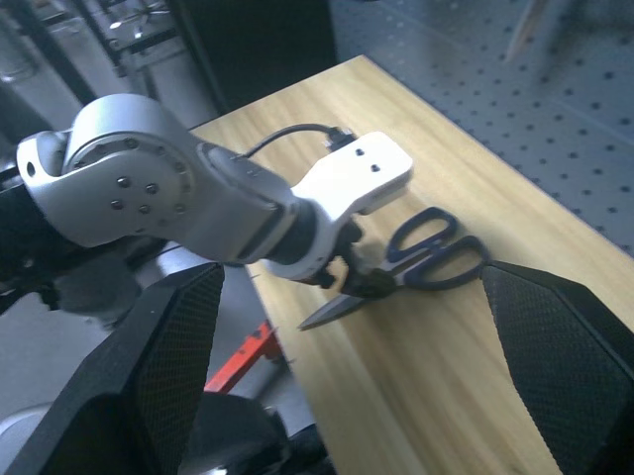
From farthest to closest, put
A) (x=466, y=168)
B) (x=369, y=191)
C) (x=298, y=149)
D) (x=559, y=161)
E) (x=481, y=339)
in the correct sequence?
(x=298, y=149)
(x=466, y=168)
(x=559, y=161)
(x=481, y=339)
(x=369, y=191)

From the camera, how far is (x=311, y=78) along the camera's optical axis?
58.6cm

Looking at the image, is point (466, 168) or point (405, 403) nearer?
point (405, 403)

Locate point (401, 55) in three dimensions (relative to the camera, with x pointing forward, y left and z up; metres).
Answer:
(0.493, -0.112, 0.228)

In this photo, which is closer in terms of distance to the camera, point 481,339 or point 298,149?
point 481,339

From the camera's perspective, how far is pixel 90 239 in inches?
7.56

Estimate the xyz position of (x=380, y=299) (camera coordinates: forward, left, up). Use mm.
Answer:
(326, -56, -53)

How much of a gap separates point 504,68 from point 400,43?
0.577ft

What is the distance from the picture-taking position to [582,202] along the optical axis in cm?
32.9

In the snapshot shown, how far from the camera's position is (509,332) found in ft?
0.298

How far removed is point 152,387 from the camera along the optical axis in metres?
0.063

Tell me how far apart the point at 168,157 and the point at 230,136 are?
1.263ft

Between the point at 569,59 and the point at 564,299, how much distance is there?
295 millimetres

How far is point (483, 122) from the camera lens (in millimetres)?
400

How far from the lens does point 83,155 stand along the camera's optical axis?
171 mm

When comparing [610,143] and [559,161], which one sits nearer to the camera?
[610,143]

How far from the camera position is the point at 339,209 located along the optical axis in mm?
253

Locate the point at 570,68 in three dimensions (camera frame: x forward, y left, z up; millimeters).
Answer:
(289, -191, 125)

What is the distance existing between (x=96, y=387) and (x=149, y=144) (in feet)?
0.468

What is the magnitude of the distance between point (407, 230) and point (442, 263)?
0.153 ft

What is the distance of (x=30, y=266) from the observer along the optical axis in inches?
7.93

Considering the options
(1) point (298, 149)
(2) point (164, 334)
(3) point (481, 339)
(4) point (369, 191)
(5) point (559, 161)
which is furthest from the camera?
(1) point (298, 149)

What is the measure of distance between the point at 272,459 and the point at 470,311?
0.373 m
